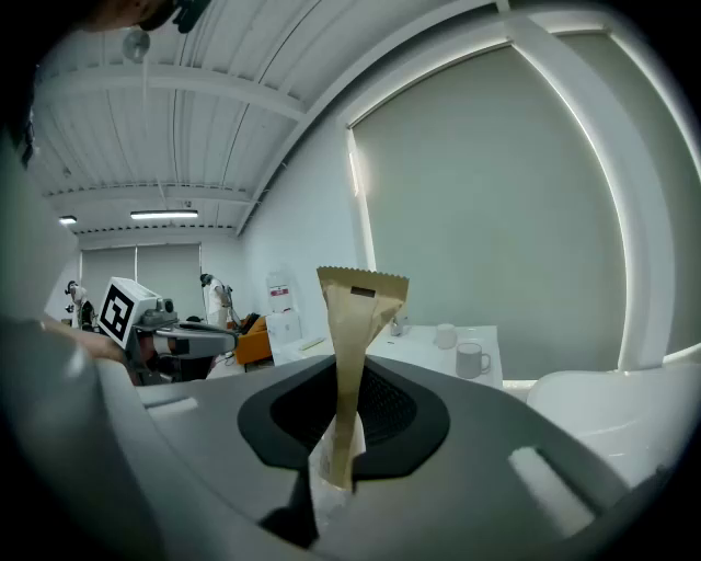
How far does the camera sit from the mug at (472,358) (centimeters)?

Looks like 42.0 centimeters.

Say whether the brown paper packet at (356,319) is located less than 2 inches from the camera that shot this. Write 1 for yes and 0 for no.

0

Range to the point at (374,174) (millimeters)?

The depth is 1189 millimeters.

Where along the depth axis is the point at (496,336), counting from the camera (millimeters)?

The camera is 587 millimeters from the point at (496,336).

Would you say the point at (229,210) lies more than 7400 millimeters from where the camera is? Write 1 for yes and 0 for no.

0

